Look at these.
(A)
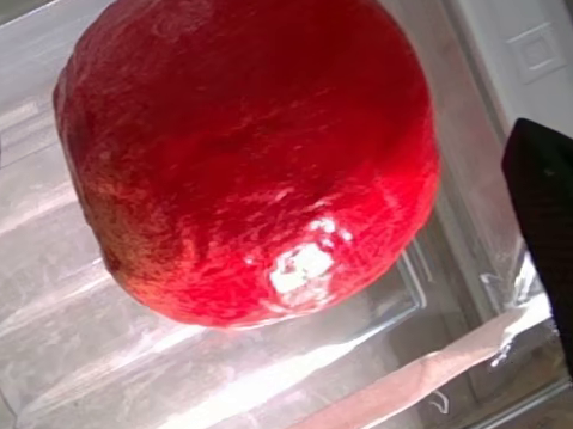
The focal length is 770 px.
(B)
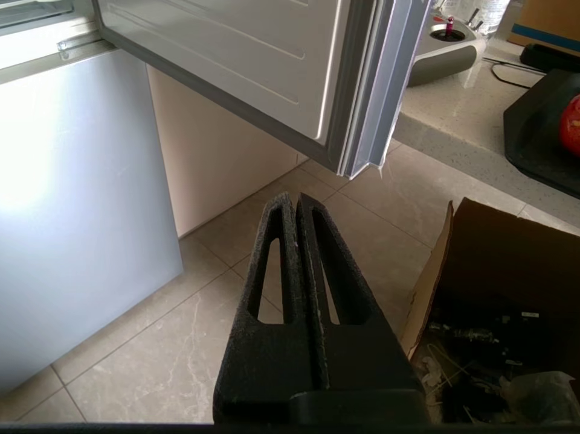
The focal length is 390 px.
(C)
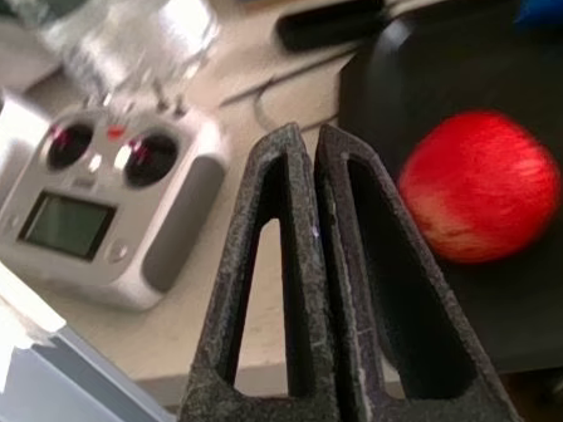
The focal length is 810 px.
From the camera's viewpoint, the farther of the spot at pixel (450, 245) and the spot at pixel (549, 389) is the spot at pixel (549, 389).
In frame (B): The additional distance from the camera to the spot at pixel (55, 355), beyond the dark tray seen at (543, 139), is 551 millimetres.
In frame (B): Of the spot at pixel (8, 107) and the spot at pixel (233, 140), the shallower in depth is the spot at pixel (8, 107).
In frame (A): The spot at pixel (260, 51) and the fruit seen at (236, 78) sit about 6 millimetres from each other.
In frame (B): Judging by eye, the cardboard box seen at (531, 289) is 1189 millimetres from the camera.
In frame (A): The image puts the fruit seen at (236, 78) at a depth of 128 millimetres.
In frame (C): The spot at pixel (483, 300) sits 473 millimetres from the camera.
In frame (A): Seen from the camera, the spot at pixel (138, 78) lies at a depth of 130 millimetres.
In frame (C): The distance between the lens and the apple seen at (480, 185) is 443 millimetres.
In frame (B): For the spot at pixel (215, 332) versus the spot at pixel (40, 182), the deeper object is the spot at pixel (215, 332).
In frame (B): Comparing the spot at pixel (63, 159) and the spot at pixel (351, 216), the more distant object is the spot at pixel (351, 216).
